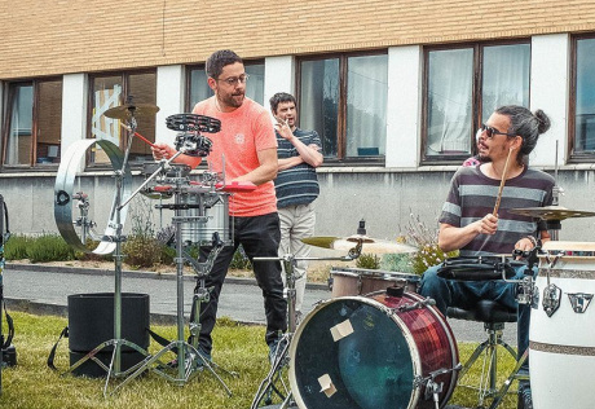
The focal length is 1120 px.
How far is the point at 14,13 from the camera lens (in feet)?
63.8

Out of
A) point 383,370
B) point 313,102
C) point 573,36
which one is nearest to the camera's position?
point 383,370

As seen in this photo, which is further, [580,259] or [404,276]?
[404,276]

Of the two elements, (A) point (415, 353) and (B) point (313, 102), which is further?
(B) point (313, 102)

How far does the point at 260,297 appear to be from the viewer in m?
12.5

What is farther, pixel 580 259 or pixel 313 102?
pixel 313 102

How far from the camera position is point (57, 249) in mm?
17372

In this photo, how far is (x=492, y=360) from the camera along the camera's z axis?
6370 millimetres

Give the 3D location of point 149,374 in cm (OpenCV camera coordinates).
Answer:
(-91, 105, 703)

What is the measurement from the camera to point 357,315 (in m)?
5.42

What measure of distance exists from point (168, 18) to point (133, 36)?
2.57ft

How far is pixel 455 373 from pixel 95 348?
257cm

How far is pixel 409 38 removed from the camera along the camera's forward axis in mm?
14750

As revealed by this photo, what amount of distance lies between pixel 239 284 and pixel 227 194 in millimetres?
7531

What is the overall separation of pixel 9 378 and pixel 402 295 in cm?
282

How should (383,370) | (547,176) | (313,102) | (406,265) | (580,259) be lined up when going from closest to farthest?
(580,259), (383,370), (547,176), (406,265), (313,102)

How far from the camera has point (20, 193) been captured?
19.4 m

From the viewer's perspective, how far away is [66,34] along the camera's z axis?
18682 millimetres

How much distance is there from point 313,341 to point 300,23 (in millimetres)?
10727

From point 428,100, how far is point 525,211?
9.91 metres

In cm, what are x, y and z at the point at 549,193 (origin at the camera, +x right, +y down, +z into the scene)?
(146, -6, 647)

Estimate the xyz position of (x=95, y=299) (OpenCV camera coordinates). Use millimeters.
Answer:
(-1282, 601, 7207)

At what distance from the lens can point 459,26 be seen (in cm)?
1437
